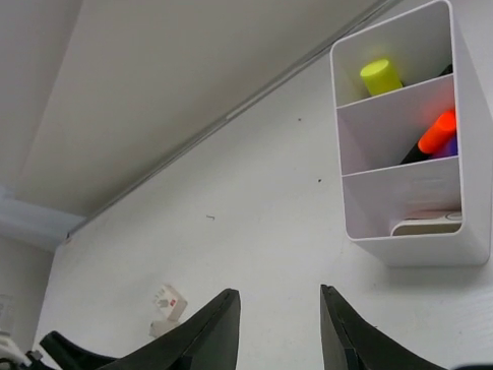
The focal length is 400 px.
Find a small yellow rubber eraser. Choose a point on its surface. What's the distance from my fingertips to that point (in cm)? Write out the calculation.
Where the fingertips would meet: at (279, 295), depth ≈ 14.9 cm
Small yellow rubber eraser: at (380, 77), depth ≈ 32.0 cm
Forward = object depth - fingertip depth = 32.0 - 14.9 = 17.1 cm
Right of the fingertips ≈ 7.5 cm
Down from the fingertips ≈ -15.2 cm
Total distance = √(forward² + right² + down²) = √(17.1² + 7.5² + (-15.2)²) = 24.1 cm
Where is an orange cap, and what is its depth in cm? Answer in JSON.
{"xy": [439, 133], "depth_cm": 29.1}
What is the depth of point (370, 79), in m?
0.32
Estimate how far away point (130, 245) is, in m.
0.68
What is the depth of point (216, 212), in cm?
56.7
